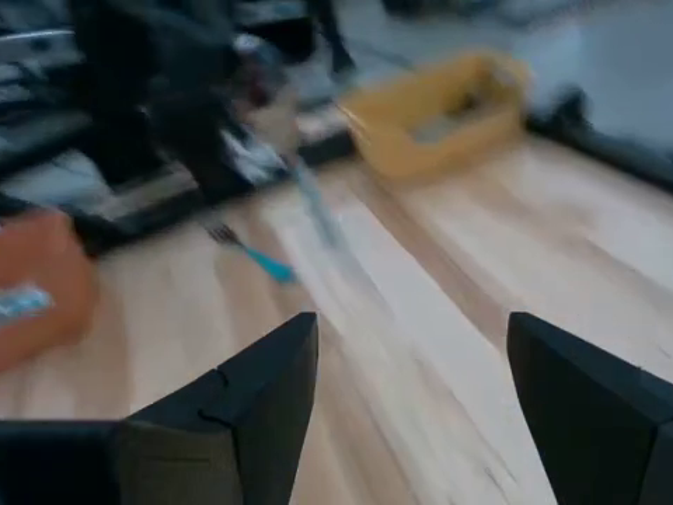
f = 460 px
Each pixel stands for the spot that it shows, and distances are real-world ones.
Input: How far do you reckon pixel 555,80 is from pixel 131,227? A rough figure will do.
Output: 277 cm
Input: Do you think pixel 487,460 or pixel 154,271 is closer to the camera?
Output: pixel 487,460
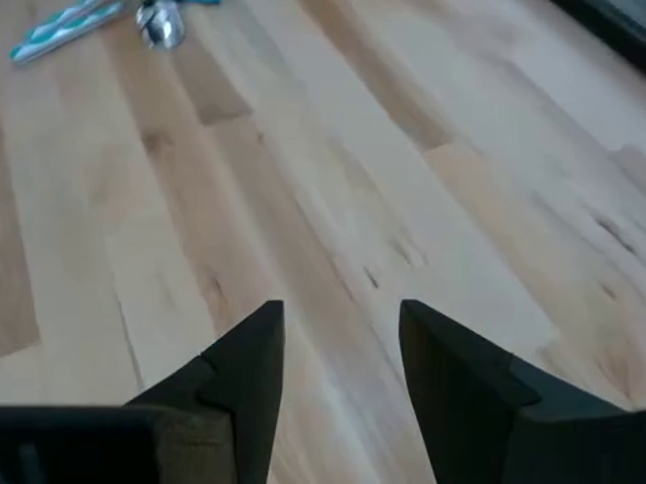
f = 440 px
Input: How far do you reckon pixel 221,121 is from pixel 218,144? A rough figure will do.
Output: 2 cm
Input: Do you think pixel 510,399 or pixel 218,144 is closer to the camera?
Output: pixel 510,399
